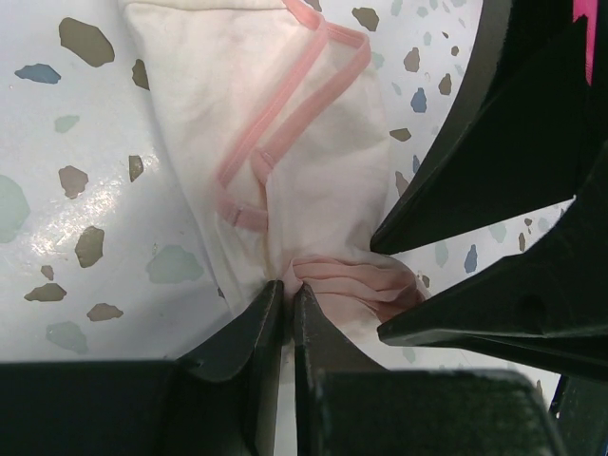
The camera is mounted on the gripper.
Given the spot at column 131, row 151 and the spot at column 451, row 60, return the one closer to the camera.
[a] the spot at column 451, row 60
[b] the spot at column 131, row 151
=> b
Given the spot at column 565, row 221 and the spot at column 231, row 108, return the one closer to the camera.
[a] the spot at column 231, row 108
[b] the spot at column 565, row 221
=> b
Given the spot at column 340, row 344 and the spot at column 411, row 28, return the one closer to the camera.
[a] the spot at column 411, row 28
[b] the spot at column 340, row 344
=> b
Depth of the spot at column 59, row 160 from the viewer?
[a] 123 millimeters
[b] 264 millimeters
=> a
